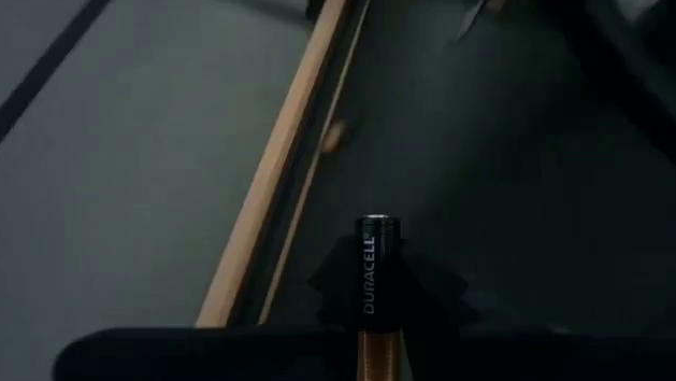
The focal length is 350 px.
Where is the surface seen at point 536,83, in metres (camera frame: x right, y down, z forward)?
(0.212, -0.114, 0.367)

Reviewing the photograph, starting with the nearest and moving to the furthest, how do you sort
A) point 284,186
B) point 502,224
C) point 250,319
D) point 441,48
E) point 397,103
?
point 250,319
point 284,186
point 502,224
point 397,103
point 441,48

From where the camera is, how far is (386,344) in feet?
0.293

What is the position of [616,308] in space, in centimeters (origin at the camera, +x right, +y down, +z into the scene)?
(23.5, 10.0, 28.7)

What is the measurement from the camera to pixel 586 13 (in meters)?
0.411

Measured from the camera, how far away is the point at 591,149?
34.5 cm

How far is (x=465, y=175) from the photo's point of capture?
317mm

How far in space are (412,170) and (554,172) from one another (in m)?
0.141

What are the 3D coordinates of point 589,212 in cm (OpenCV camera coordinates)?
(23.4, 2.1, 31.8)

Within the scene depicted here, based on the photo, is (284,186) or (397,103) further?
(397,103)

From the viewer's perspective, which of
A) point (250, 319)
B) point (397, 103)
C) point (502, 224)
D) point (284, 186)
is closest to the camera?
point (250, 319)

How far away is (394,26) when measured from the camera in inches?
14.63

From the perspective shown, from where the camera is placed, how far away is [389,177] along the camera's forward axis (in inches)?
12.10

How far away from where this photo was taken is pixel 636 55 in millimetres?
398

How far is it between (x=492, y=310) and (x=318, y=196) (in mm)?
235

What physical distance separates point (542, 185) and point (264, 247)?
0.258m

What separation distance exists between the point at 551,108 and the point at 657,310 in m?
0.205

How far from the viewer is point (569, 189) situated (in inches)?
12.74

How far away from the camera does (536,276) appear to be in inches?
11.40

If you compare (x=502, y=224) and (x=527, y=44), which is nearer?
(x=502, y=224)

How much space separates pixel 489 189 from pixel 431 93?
111 millimetres

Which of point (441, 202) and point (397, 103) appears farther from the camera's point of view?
point (397, 103)

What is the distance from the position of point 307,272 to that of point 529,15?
1.277ft
